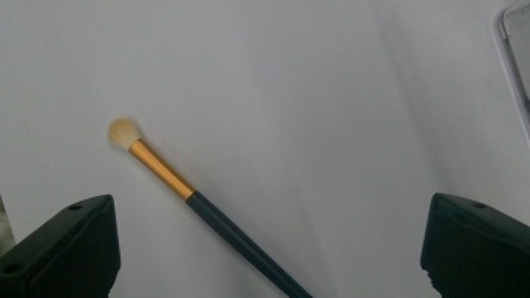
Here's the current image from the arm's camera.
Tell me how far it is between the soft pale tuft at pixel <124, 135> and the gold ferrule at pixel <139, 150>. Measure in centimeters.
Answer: 1.0 centimeters
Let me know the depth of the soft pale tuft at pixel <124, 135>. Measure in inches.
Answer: 5.7 inches
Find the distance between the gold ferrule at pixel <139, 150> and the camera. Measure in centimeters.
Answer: 14.5 centimeters
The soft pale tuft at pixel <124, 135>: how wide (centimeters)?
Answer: 1.1 centimeters
